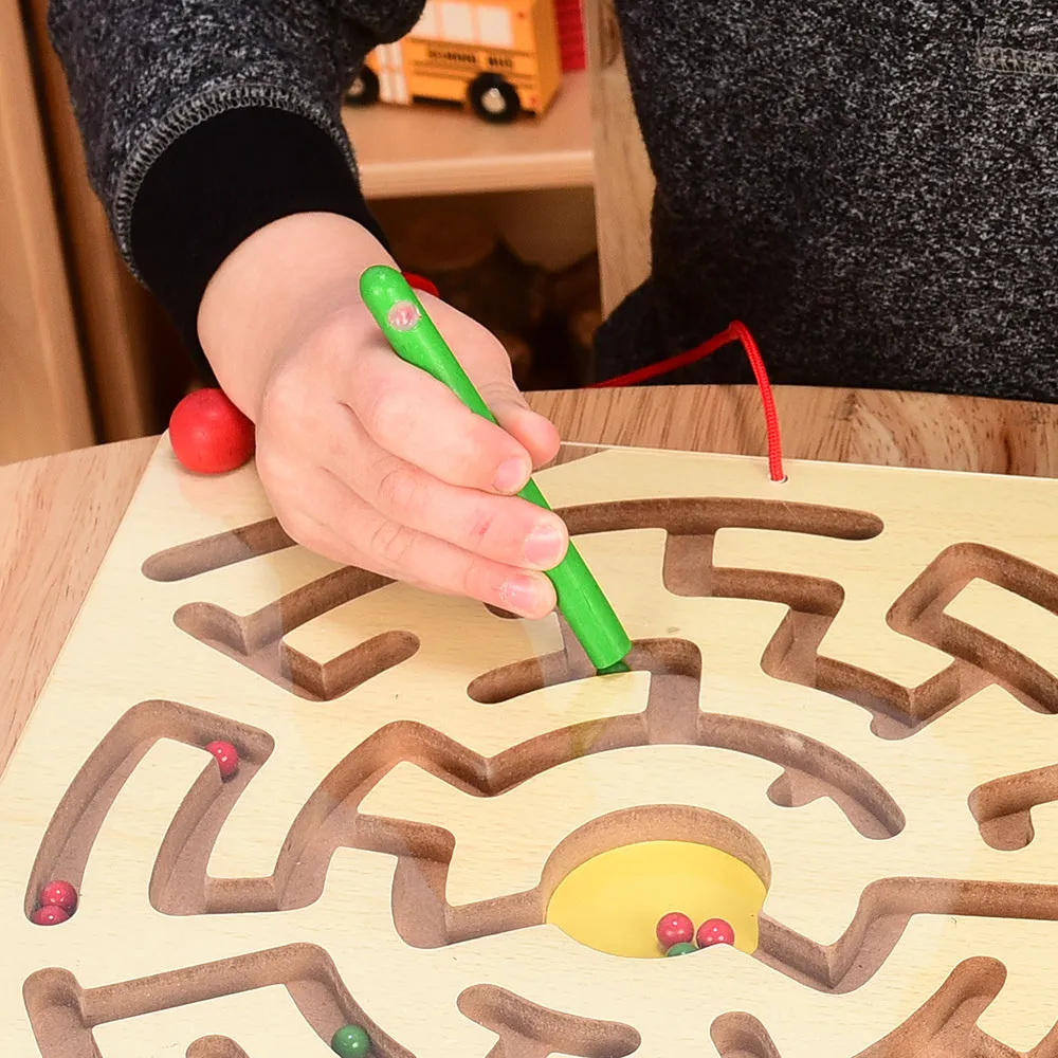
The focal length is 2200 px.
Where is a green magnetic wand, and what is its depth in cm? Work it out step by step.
Location: (449, 372)
Edges: (372, 268), (623, 668)
Apparent size = √((623 − 372)² + (668 − 268)²) = 472 px
True size ≈ 9.9 cm
Distance = focal length × true size ÷ apparent size = 2200 × 9.9 ÷ 472 = 46.1 cm
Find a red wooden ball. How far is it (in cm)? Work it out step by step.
Location: (211, 433)
Edges: (178, 404), (243, 462)
Apparent size = √((243 − 178)² + (462 − 404)²) = 87 px
True size ≈ 2.1 cm
Distance = focal length × true size ÷ apparent size = 2200 × 2.1 ÷ 87 = 53.1 cm
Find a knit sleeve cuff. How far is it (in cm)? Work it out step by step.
Location: (232, 198)
Edges: (137, 266), (327, 132)
Apparent size = √((327 − 137)² + (266 − 132)²) = 232 px
True size ≈ 5.6 cm
Distance = focal length × true size ÷ apparent size = 2200 × 5.6 ÷ 232 = 53.1 cm
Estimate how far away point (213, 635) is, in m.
0.495
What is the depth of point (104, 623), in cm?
48.7
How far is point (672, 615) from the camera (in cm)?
48.4
